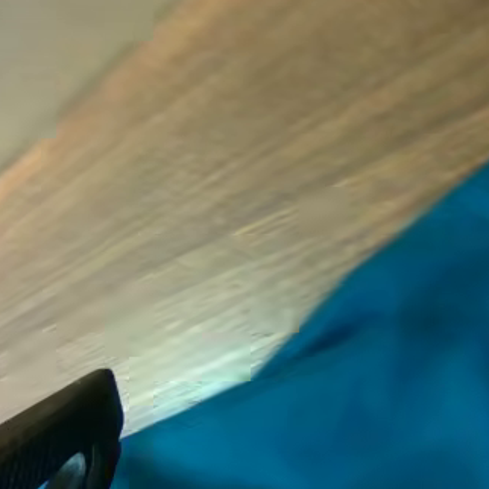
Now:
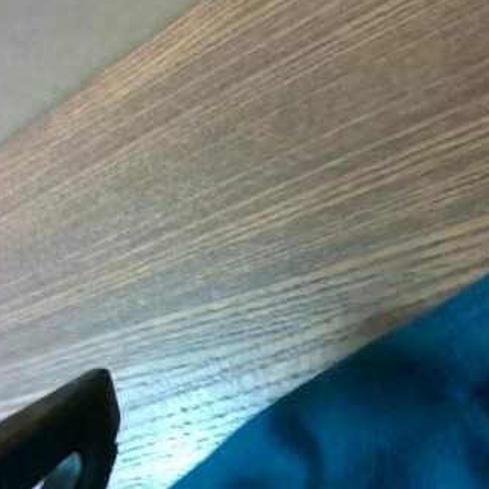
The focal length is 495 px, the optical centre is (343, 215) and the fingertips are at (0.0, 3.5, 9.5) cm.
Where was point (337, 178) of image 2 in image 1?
[375, 92]
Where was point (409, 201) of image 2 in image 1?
[441, 99]
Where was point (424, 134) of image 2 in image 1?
[446, 43]
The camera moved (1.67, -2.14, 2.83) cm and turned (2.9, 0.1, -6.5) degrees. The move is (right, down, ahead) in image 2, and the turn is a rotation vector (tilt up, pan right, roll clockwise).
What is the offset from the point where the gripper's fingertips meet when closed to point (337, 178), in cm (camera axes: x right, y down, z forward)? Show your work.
Same point in image 1: (375, 92)
Lens distortion: small
Without the rotation = (375, 92) rotated by (-2.9, -0.1, 6.5) degrees = (386, 123)
Parallax in y = 123 − 178 = -55 px
Pixels from centre = 123 − 215 = -92 px
Depth = (focal length × move down − pixels from centre × move ahead) ÷ parallax = (495 × (-2.14) − (-92) × 2.83) ÷ (-55) = (-1059.3 − (-260.36)) ÷ (-55) = -798.94 ÷ (-55) = 14.5 cm
Right of the camera = (x − centre x) × depth ÷ focal length = (337 − 343) × 14.5 ÷ 495 = -0.2 cm
Down from the camera = (y − centre y) × depth ÷ focal length = (178 − 215) × 14.5 ÷ 495 = -1.1 cm
Offset = (right, down, depth) − fingertips = (-0.2, -1.1, 14.5) − (0.0, 3.5, 9.5) = (-0.2, -4.6, 5.0) cm
Between the fingers? no
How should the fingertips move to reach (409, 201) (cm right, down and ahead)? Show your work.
Same point in image 1: (441, 99)
Lens distortion: small
Without the rotation = (441, 99) rotated by (-2.9, -0.1, 6.5) degrees = (450, 137)
Parallax in y = 137 − 201 = -64 px
Pixels from centre = 137 − 215 = -78 px
Depth = (focal length × move down − pixels from centre × move ahead) ÷ parallax = (495 × (-2.14) − (-78) × 2.83) ÷ (-64) = (-1059.3 − (-220.74)) ÷ (-64) = -838.56 ÷ (-64) = 13.1 cm
Right of the camera = (x − centre x) × depth ÷ focal length = (409 − 343) × 13.1 ÷ 495 = 1.7 cm
Down from the camera = (y − centre y) × depth ÷ focal length = (201 − 215) × 13.1 ÷ 495 = -0.4 cm
Offset = (right, down, depth) − fingertips = (1.7, -0.4, 13.1) − (0.0, 3.5, 9.5) = (1.7, -3.9, 3.6) cm
Between the fingers? no
